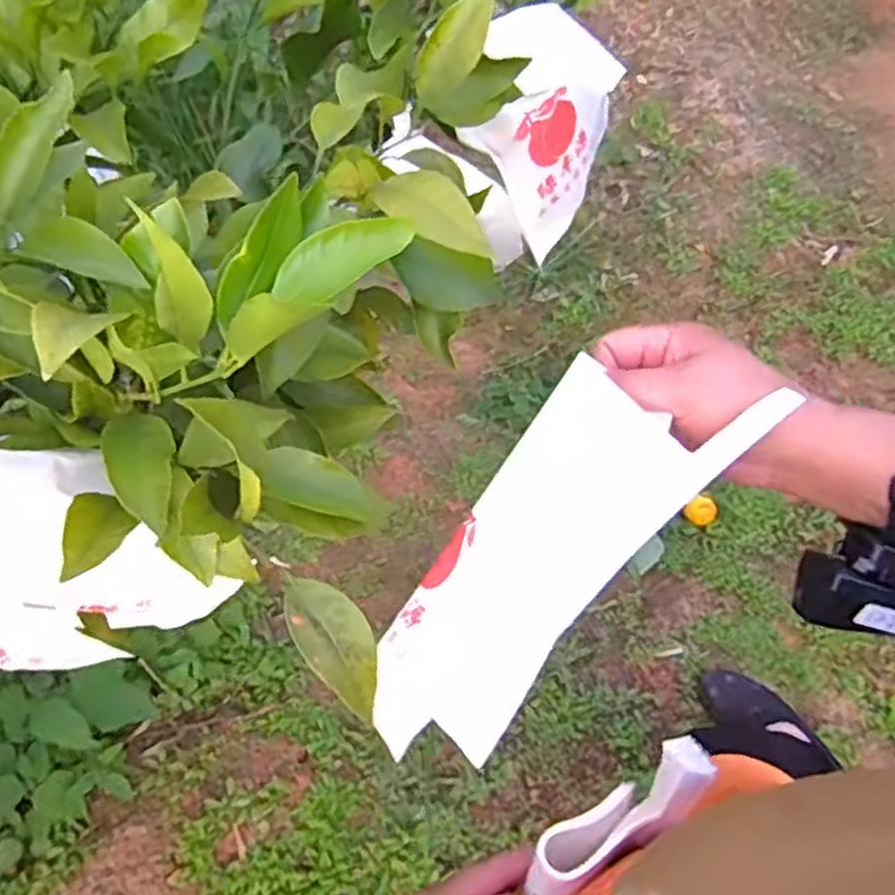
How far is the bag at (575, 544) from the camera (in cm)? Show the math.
Edges: (798, 391), (469, 761)
True size ≈ 24.2 cm
Apparent size = √((798 − 469)² + (761 − 391)²) = 495 px
Focal length ≈ 800 px
Distance = focal length × true size ÷ apparent size = 800 × 24.2 ÷ 495 = 39.1 cm
